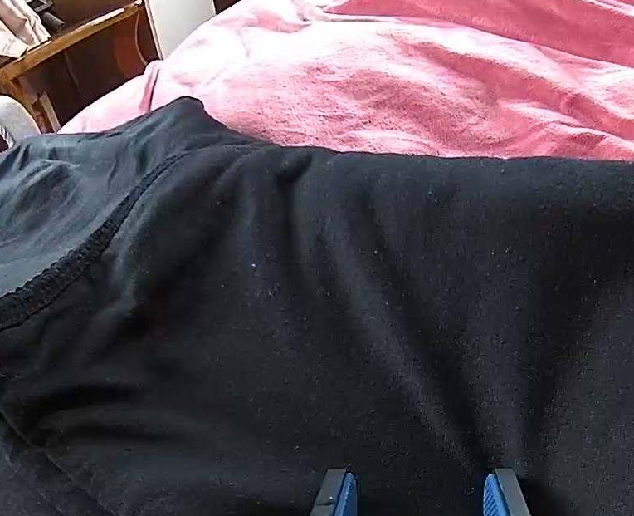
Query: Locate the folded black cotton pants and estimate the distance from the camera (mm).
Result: <387, 301>, 143 millimetres
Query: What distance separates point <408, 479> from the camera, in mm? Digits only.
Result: 115
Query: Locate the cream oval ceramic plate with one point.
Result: Not visible.
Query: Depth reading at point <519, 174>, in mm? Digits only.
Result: 144
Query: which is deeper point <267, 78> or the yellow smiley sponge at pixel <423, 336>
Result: Yellow smiley sponge not visible.
